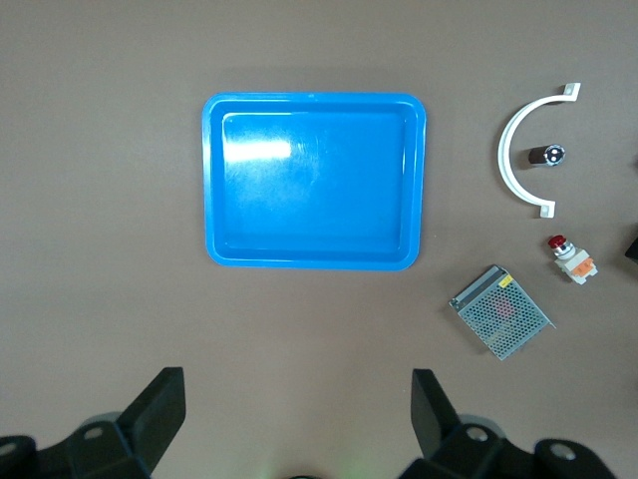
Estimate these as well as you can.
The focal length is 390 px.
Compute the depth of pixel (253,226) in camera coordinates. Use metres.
It's roughly 0.627 m from the lens.
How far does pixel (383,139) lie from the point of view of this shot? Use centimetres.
I'd say 59.6 cm.
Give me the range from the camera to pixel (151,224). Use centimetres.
Estimated at 63.4 cm.
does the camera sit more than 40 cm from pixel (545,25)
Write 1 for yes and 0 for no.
1
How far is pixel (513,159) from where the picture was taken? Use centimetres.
59.5 cm.
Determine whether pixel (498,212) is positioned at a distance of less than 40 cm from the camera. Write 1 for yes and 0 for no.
0
